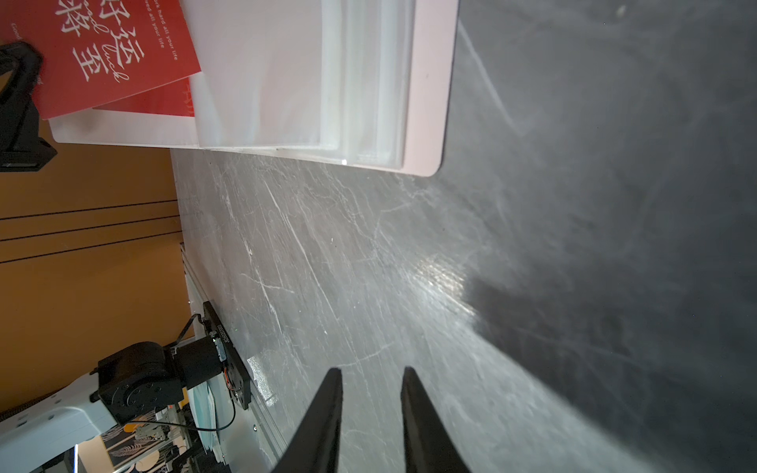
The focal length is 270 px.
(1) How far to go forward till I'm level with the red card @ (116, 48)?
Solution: In the pointing direction, the distance still to close between the jaws and the red card @ (116, 48) is 18.0 centimetres.
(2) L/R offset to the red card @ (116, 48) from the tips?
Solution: The lateral move that lines the hand up with the red card @ (116, 48) is 20.0 centimetres to the left.
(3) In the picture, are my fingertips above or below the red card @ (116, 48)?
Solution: The fingertips appear below the red card @ (116, 48) in the picture.
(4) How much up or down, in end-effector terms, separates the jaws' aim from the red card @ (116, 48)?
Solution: According to the wrist camera, the red card @ (116, 48) sits relative to the claw's center line at 11.5 centimetres up.
